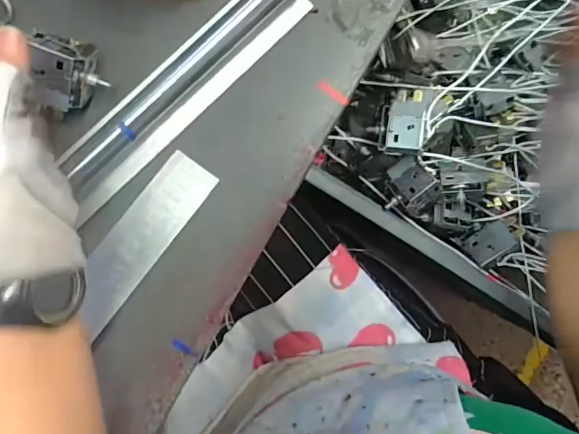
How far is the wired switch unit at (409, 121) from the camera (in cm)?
39.6
